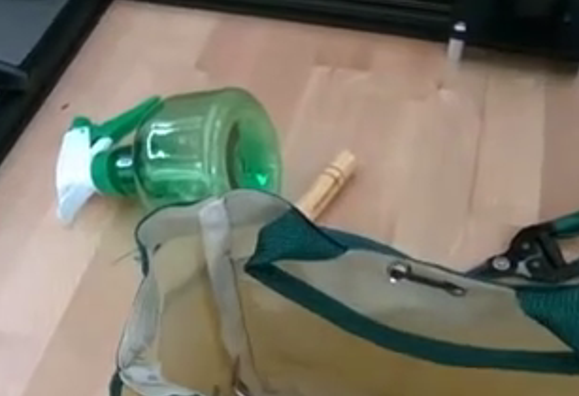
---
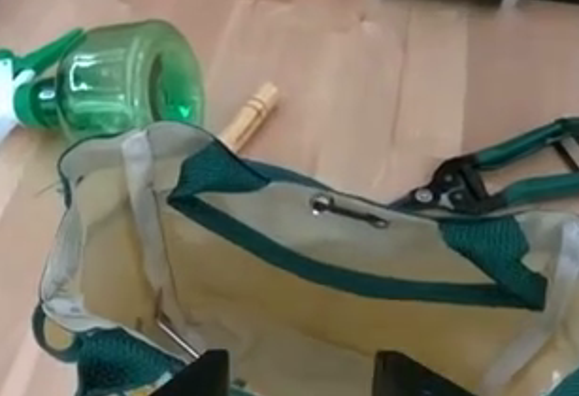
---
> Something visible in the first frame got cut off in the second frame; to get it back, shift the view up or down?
Up.
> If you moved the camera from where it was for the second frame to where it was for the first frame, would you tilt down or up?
Up.
